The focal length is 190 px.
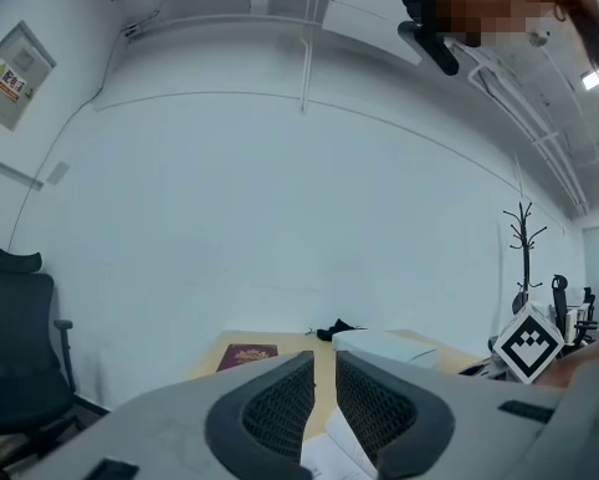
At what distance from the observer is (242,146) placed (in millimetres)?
953

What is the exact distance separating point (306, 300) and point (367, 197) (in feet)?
2.121

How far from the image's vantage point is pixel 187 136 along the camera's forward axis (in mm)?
924

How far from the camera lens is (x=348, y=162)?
1.019 metres

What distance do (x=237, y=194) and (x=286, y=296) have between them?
545mm

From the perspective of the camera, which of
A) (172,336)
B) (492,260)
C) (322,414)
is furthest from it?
(492,260)

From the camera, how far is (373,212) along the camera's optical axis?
0.987 m

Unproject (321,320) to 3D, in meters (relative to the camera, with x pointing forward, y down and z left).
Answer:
(0.856, 0.391, -0.102)

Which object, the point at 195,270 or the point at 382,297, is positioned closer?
the point at 195,270

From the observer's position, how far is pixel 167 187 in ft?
2.836

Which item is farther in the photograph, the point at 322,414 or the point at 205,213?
the point at 205,213

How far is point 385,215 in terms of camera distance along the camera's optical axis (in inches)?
39.18

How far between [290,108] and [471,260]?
1617mm

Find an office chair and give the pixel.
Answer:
[13,352]

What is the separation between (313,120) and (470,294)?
1597mm

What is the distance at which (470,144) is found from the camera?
1271 millimetres

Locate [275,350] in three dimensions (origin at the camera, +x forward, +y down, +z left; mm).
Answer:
(509, 330, 79)

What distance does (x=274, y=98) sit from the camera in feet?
3.392
